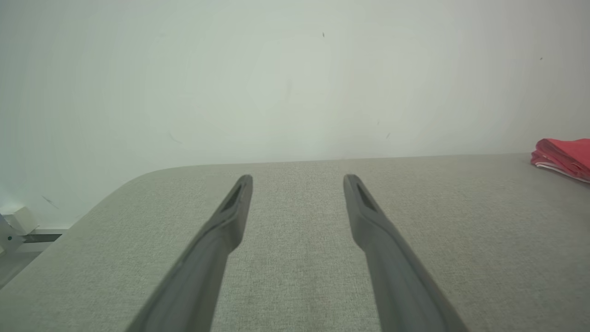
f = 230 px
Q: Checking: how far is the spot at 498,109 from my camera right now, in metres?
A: 0.591 m or so.
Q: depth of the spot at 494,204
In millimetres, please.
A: Depth: 296 mm.
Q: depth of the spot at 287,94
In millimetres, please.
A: The depth is 556 mm.
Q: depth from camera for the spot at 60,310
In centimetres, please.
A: Somewhere near 19.7 cm.
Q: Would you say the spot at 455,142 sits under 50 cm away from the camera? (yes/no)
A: no
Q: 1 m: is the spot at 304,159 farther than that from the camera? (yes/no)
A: no
